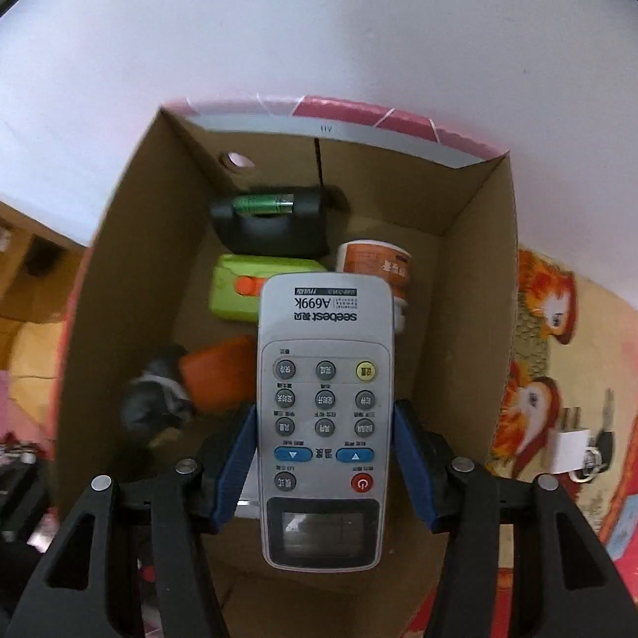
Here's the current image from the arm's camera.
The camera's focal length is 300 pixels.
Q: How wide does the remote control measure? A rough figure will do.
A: I'd put it at 5 cm.
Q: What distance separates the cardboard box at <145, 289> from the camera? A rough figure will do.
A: Estimated at 16 cm.
